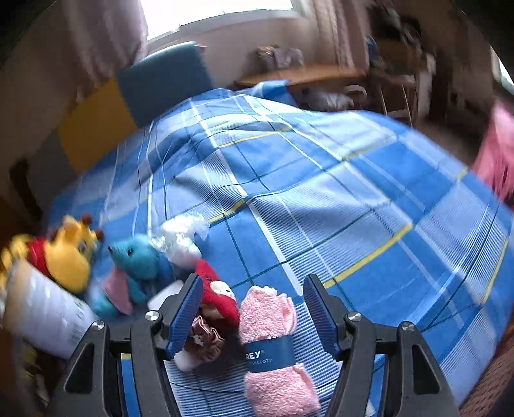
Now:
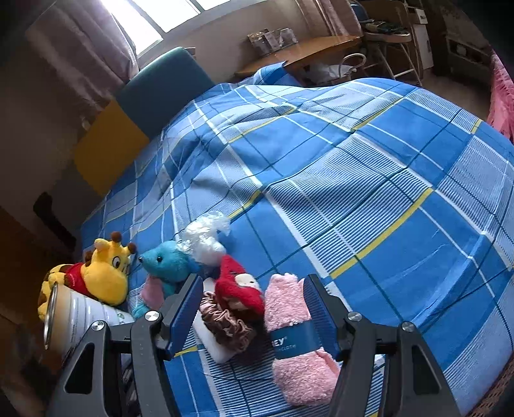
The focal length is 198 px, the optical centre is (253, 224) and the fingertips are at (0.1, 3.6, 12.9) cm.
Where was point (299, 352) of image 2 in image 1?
[275, 366]
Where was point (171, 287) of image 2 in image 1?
[136, 283]
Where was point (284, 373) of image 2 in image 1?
[259, 386]
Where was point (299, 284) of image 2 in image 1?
[280, 298]
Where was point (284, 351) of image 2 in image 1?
[260, 364]
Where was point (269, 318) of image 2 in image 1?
[245, 329]
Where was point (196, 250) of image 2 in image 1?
[171, 249]
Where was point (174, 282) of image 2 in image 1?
[140, 279]
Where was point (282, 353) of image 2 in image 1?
[257, 366]
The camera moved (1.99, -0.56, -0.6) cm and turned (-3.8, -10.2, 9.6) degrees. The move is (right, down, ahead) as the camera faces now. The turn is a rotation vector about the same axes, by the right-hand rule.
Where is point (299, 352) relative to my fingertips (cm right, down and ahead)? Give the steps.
Match in image 1: (275, 366)
Lens distortion: noticeable, but triangulation still works here
Without the rotation = (275, 366) rotated by (3.8, 10.2, -9.6) degrees = (333, 344)
Shift in x = 333 − 299 = 34 px
Pixels from centre = 333 − 253 = 80 px
Depth = (focal length × move right − pixels from centre × move ahead) / shift = (198 × 1.99 − 80 × (-0.6)) / 34 = (394.02 − (-48)) / 34 = 442.02 / 34 = 13.0 cm
Right of the camera ≈ 3.7 cm
Down from the camera ≈ 10.2 cm
From the fingertips = (right, down, depth) − fingertips = (3.7, 10.2, 13.0) − (0.1, 3.6, 12.9) = (3.6, 6.6, 0.1) cm
If I closed now, would that point be between the fingertips? no
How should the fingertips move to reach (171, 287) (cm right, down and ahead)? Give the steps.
Match in image 1: (136, 283)
Lens distortion: too large to triangulate
Estimated depth ≈ 25.5 cm
Right of the camera ≈ -11.7 cm
Down from the camera ≈ 9.0 cm
From the fingertips = (right, down, depth) − fingertips = (-11.7, 9.0, 25.5) − (0.1, 3.6, 12.9) = (-11.8, 5.4, 12.6) cm
If I closed now, would that point be between the fingertips? no
